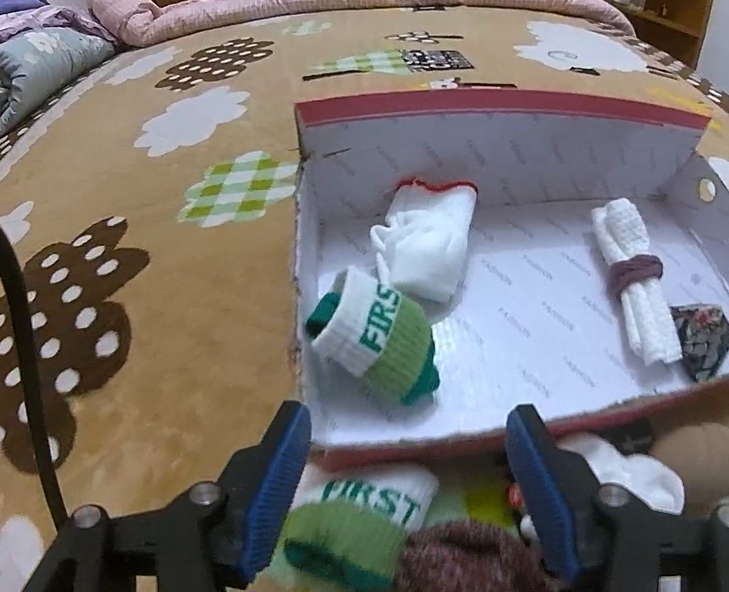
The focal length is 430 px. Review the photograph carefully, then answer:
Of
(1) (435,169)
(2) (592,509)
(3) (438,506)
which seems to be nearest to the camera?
(2) (592,509)

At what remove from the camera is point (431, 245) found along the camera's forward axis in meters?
0.21

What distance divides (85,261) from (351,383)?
0.870 feet

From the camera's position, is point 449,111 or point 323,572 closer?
point 323,572

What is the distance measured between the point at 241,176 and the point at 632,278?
322 millimetres

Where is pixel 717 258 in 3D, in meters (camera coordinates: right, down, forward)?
(0.249, -0.029, 0.222)

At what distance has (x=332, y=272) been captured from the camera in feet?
0.82

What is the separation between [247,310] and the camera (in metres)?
0.24

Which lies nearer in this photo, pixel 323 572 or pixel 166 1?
pixel 323 572

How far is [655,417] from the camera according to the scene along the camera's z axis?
0.18m

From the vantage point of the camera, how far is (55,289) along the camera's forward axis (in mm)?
286

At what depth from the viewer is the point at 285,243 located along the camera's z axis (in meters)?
0.28

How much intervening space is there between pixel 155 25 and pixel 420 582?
1268mm

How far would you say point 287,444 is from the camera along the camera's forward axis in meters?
0.10

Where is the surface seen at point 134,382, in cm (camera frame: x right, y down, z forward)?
(-13.6, 4.9, 21.9)

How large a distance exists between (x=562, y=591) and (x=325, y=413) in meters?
0.14

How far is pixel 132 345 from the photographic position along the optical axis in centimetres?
23.5
